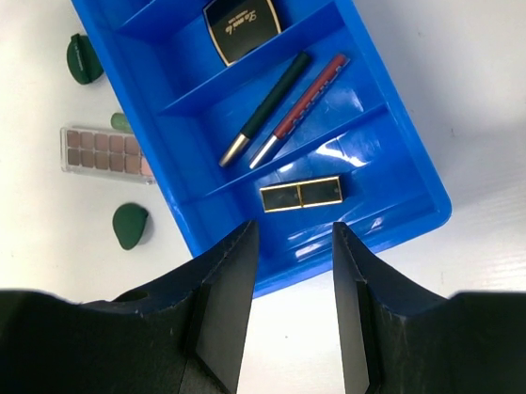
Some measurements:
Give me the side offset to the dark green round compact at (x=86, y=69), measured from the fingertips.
9.4 inches to the left
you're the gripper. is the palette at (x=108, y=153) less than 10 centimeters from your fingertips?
No
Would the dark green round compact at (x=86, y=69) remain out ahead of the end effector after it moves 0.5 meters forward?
No
